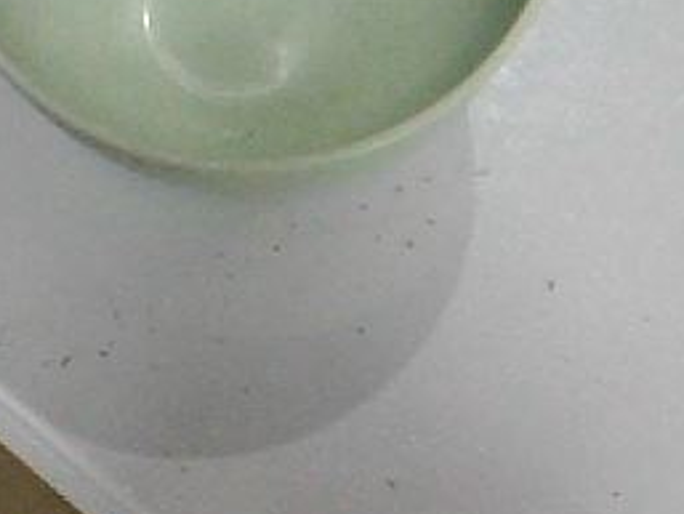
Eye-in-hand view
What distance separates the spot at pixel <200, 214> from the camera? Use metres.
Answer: 0.323
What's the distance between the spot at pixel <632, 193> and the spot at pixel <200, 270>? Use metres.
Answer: 0.109
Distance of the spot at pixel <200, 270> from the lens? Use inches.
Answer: 12.5
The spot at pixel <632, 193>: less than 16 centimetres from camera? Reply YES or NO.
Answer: NO
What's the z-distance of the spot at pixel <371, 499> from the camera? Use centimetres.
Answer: 30.1
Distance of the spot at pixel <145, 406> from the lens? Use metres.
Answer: 0.306
